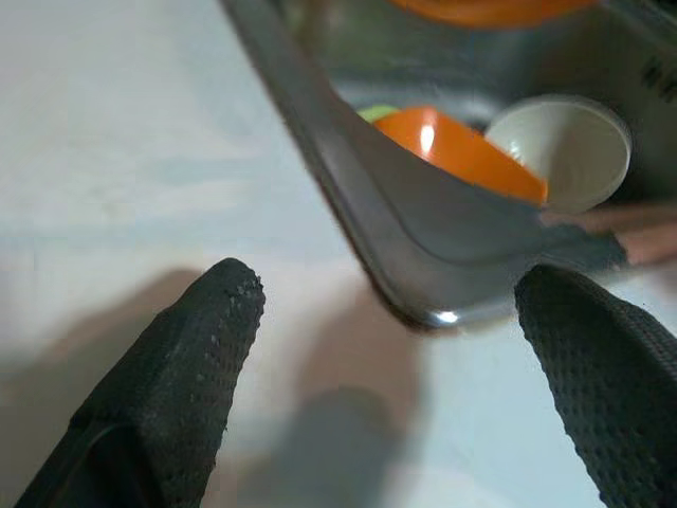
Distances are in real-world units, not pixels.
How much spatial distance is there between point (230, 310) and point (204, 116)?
0.115 metres

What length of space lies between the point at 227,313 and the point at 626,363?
0.224 ft

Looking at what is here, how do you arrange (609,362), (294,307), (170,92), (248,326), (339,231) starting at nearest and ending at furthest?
1. (609,362)
2. (248,326)
3. (294,307)
4. (339,231)
5. (170,92)

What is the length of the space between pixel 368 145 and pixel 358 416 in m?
0.110

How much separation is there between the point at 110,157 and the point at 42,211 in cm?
3.0

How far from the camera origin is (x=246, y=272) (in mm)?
93

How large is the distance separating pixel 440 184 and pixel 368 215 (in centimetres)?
4.2

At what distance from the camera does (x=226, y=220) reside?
0.140 meters

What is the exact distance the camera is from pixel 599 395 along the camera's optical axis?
0.230 feet

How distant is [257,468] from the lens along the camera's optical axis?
0.100 meters

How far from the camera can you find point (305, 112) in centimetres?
18.1

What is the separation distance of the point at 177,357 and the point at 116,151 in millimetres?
112

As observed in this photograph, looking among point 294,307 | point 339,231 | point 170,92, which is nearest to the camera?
point 294,307

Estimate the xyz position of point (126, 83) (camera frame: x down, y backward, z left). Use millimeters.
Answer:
(-71, -170, 87)

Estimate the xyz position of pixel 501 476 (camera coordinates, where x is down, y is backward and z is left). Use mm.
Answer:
(59, -115, -44)

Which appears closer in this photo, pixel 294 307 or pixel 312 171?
pixel 294 307

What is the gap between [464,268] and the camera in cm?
14.7

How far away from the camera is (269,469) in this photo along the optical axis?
100 mm

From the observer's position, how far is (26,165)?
13.5cm

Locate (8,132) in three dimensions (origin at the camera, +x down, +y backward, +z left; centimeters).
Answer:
(-4.2, -14.1, 11.1)

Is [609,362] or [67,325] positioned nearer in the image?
[609,362]

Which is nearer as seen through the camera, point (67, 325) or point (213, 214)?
point (67, 325)

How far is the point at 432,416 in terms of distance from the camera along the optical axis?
0.119 m
